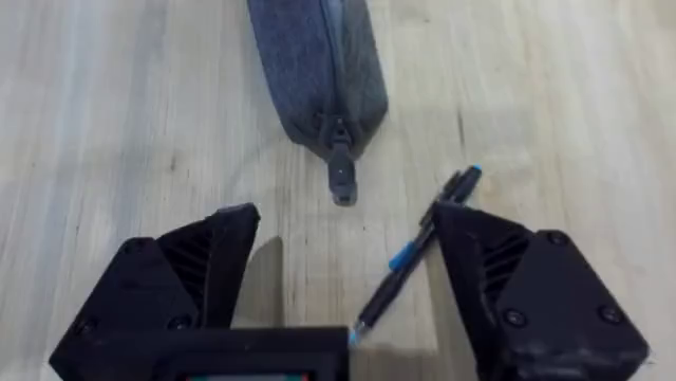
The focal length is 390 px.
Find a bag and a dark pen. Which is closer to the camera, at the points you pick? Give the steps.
Bag: at (315, 41), depth ≈ 22.3 cm
Dark pen: at (461, 184), depth ≈ 26.3 cm
Depths: 22.3 < 26.3
Answer: bag
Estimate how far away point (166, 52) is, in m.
0.308
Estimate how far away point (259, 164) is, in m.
0.279
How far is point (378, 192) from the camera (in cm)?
27.1
